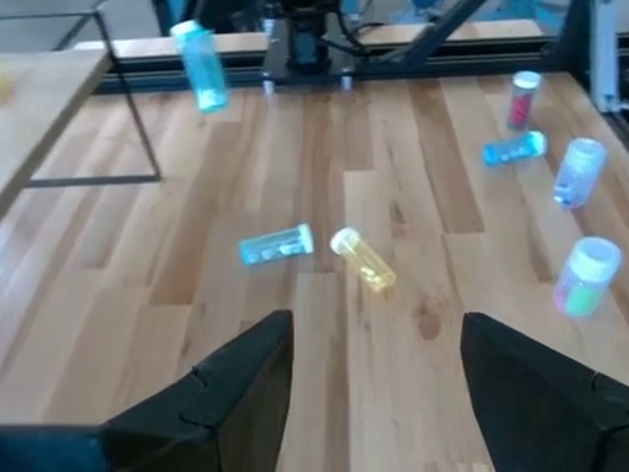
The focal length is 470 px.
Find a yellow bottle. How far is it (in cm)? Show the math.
Location: (348, 244)
Edges: (337, 233), (390, 286)
Span in the image = √((390 − 337)² + (286 − 233)²) = 75 px
Real span ≈ 6.6 cm
Distance from the camera = focal length × real span ÷ span in the image = 470 × 6.6 ÷ 75 = 41.4 cm
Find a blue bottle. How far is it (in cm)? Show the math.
Location: (526, 146)
Edges: (481, 155), (545, 141)
Span in the image = √((545 − 481)² + (155 − 141)²) = 66 px
Real span ≈ 7.0 cm
Distance from the camera = focal length × real span ÷ span in the image = 470 × 7.0 ÷ 66 = 49.8 cm
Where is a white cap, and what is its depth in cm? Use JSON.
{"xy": [594, 258], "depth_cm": 33.6}
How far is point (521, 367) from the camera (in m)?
0.078
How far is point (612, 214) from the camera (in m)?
0.452
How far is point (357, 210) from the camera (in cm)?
47.3
